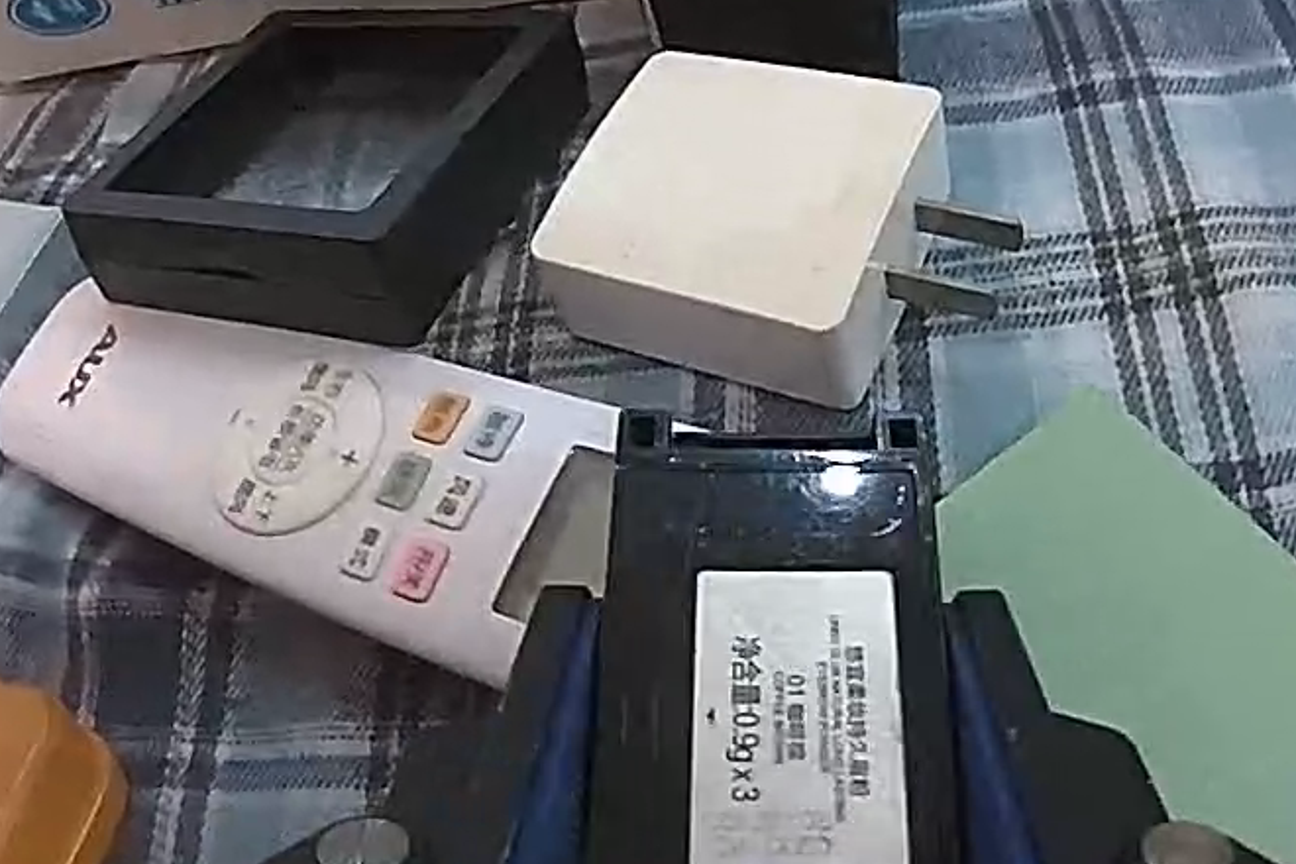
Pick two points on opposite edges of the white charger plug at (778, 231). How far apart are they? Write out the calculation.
Actual span ≈ 4.7 cm
Edges: (738, 379), (823, 72)
Apparent span = √((823 − 738)² + (379 − 72)²) = 319 px
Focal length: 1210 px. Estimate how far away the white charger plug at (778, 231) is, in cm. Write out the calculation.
Depth = focal length × actual span / apparent span = 1210 × 4.7 / 319 = 17.8 cm
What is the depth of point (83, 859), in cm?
13.2
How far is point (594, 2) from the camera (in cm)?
23.3
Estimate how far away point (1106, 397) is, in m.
0.15
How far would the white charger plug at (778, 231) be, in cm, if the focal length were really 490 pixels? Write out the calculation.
Depth = focal length × actual span / apparent span = 490 × 4.7 / 319 = 7.2 cm
